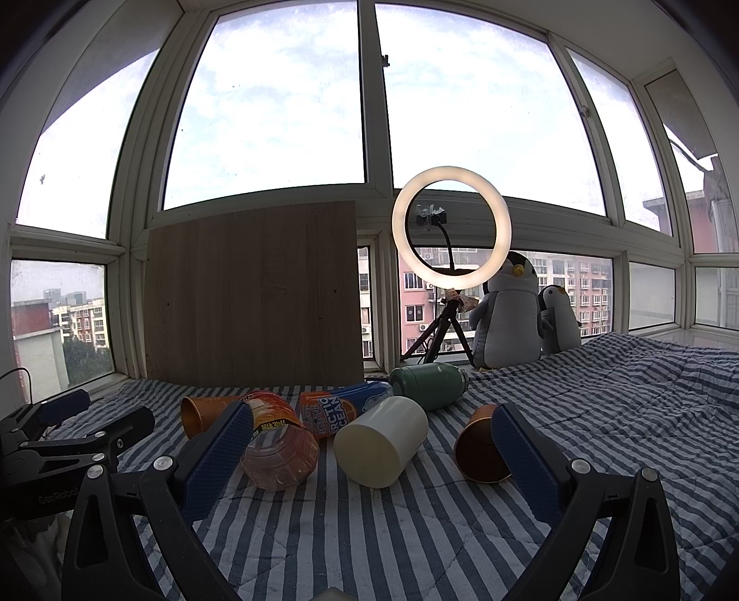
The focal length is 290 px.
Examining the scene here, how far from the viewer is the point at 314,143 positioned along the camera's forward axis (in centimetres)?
62.2

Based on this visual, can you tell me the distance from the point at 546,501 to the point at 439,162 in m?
0.79

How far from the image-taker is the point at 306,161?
0.63 m

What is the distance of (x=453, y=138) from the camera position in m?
0.66

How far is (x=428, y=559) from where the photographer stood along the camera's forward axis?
149mm

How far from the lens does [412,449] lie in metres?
0.26

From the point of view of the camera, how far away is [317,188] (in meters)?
0.61

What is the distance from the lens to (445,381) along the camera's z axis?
1.376ft

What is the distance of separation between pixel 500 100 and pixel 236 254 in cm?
93.8

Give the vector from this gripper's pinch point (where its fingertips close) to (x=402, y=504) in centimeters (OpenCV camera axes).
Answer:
(2.8, 12.9, 8.9)

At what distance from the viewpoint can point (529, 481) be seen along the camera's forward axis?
0.07 m

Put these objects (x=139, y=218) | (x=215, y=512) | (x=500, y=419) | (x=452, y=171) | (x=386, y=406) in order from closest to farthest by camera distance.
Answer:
(x=500, y=419)
(x=215, y=512)
(x=386, y=406)
(x=452, y=171)
(x=139, y=218)

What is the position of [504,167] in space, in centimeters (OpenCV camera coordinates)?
(39.7, -45.4, 68.8)

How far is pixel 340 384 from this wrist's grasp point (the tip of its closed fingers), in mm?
462

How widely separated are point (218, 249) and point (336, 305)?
305 millimetres

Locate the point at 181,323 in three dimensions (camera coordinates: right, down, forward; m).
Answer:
(-0.434, 0.007, 0.555)

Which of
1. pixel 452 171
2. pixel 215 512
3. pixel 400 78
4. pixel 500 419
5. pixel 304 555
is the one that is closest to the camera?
pixel 500 419

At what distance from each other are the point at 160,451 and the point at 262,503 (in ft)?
0.61

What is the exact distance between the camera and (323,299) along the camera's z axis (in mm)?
581

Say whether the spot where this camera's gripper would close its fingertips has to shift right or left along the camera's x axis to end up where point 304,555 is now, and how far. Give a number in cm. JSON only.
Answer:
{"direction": "left", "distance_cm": 5.0}

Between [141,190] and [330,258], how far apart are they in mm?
618

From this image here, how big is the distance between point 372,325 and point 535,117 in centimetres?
92.1

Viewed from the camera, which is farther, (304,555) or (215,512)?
(215,512)

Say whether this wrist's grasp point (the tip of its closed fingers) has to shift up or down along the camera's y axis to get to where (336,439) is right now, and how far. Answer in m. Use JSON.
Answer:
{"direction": "down", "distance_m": 0.080}

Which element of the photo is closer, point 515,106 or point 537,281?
point 537,281

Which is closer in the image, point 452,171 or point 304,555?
point 304,555

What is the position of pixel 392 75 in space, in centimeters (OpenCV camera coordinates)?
(6.7, -73.7, 61.9)
